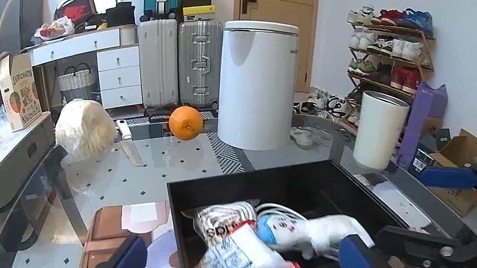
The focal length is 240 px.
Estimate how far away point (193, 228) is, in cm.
21.4
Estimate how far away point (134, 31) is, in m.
1.509
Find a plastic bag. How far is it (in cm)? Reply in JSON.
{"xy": [60, 28], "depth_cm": 123.8}
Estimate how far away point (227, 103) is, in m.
0.413
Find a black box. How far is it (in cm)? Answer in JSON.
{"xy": [318, 189], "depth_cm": 26.5}
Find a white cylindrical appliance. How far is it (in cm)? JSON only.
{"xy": [259, 56], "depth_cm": 34.9}
